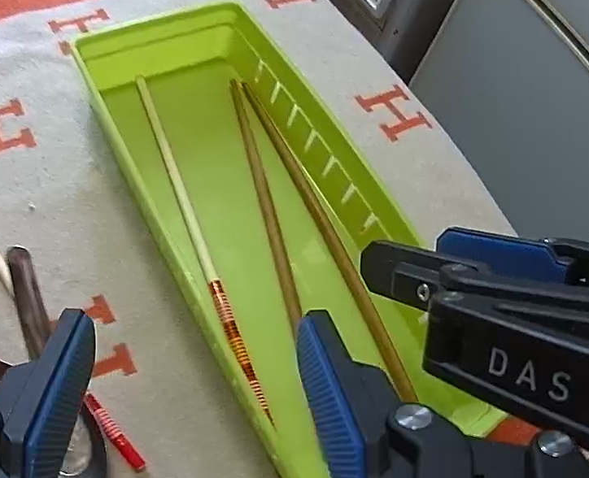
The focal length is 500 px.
Pixel (310, 41) lies at roughly 376 mm from the camera.
Looking at pixel (176, 473) and pixel (259, 46), what sits nearer the lens is pixel (176, 473).
Pixel (147, 454) has a depth from the camera of 219 mm.
Seen from the camera, pixel (121, 349) lies at a depth of 237 mm.
Of pixel (109, 255) and pixel (39, 2), the one with the larger depth is pixel (39, 2).
The distance of pixel (259, 46) from pixel (109, 255) is about 163 mm.
A straight line from pixel (310, 41) to pixel (147, 454) would be 314 mm long.
